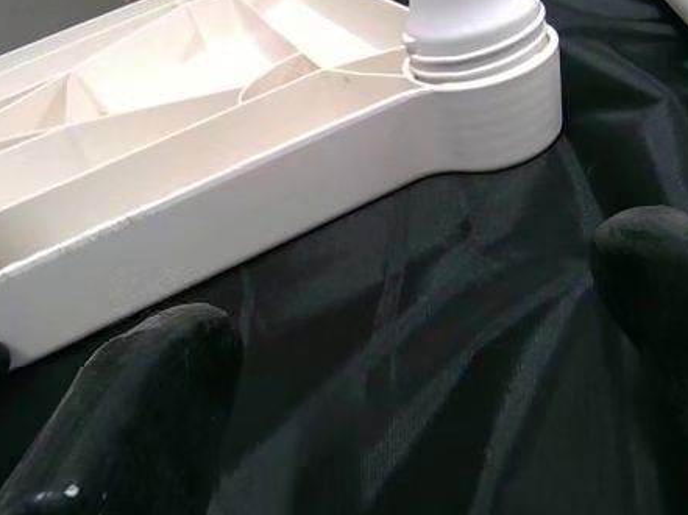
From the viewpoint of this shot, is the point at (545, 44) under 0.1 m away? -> Nope
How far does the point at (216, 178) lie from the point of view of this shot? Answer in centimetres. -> 18.8 cm
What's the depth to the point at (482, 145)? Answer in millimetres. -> 199 mm
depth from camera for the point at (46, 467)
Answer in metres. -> 0.063 m
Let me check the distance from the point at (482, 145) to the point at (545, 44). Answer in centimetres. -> 3.6 cm
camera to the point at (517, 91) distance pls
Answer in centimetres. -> 18.8 cm
